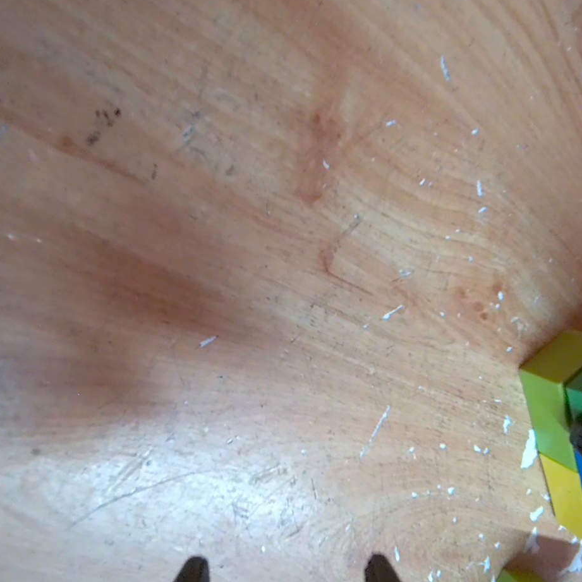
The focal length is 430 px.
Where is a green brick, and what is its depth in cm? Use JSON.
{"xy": [567, 354], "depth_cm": 18.3}
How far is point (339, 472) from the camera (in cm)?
16.0
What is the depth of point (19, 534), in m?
0.120
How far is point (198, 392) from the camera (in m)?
0.131
